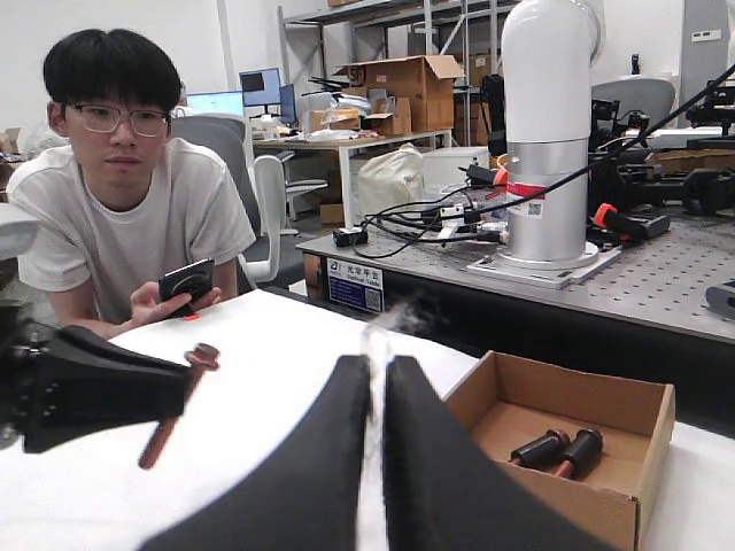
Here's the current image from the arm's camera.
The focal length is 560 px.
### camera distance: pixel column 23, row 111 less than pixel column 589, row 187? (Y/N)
N.

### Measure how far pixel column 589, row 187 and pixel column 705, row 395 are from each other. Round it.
35 cm.

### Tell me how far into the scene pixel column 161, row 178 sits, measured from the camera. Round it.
98 cm.

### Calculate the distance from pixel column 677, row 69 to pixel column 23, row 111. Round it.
419 cm.

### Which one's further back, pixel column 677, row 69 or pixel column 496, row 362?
Pixel column 677, row 69.

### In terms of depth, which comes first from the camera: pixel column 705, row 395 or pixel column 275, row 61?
Pixel column 705, row 395.

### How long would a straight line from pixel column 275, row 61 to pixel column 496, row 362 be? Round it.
396 cm.

